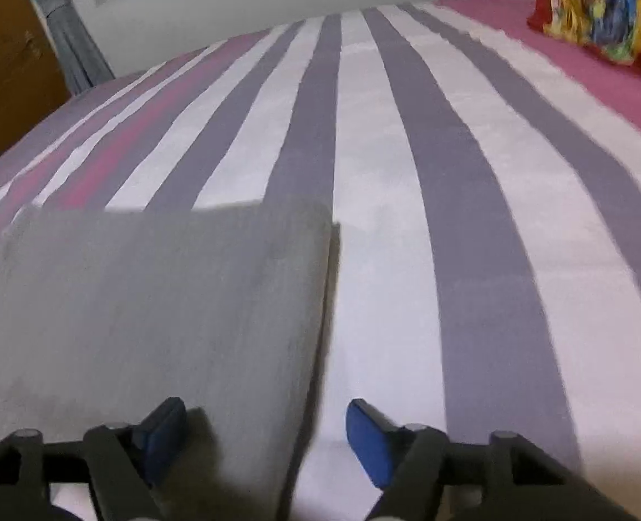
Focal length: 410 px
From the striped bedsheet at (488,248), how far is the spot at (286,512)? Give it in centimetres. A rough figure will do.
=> 15 cm
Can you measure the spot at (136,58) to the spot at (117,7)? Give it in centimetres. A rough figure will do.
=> 29 cm
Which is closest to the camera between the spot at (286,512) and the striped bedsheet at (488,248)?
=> The spot at (286,512)
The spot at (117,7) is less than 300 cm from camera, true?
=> Yes
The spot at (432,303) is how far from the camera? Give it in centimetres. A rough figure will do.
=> 17 cm
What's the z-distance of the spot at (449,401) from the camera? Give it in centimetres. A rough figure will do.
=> 14 cm
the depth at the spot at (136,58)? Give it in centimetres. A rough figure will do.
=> 167 cm
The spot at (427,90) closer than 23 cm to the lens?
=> No
